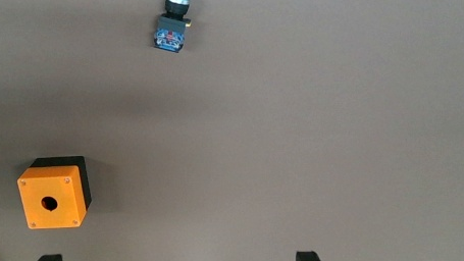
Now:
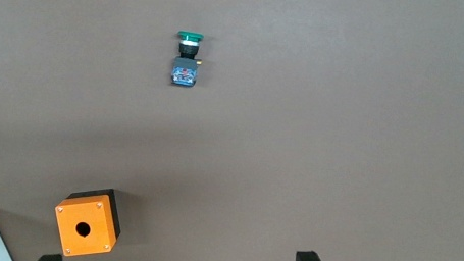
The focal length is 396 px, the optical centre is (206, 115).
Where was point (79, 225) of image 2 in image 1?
[44, 199]
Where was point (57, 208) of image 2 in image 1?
[20, 180]
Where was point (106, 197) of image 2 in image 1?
[75, 169]
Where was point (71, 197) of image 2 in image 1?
[36, 165]
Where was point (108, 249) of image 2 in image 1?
[77, 223]
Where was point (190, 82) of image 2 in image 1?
[176, 47]
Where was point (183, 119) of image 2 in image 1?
[165, 87]
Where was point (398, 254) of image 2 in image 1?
[377, 235]
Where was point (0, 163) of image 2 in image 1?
out of view
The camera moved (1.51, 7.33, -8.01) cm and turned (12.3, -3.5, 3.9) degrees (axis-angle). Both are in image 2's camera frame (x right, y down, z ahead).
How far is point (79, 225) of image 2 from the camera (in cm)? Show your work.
Same point in image 1: (44, 199)
Lens distortion: small
Corrected for the turn = (44, 199) rotated by (-12.3, 3.5, -3.9) degrees = (70, 301)
Parallax in y = 301 − 225 = 76 px
Pixels from centre = 301 − 115 = 186 px
Depth = (focal length × move down − pixels from centre × move ahead) ÷ parallax = (396 × 7.33 − 186 × (-8.01)) ÷ 76 = (2902.68 − (-1489.86)) ÷ 76 = 4392.54 ÷ 76 = 57.8 cm
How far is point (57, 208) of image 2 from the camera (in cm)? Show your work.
Same point in image 1: (20, 180)
Lens distortion: small
Corrected for the turn = (20, 180) rotated by (-12.3, 3.5, -3.9) degrees = (46, 281)
Parallax in y = 281 − 208 = 73 px
Pixels from centre = 281 − 115 = 166 px
Depth = (focal length × move down − pixels from centre × move ahead) ÷ parallax = (396 × 7.33 − 166 × (-8.01)) ÷ 73 = (2902.68 − (-1329.66)) ÷ 73 = 4232.34 ÷ 73 = 58.0 cm
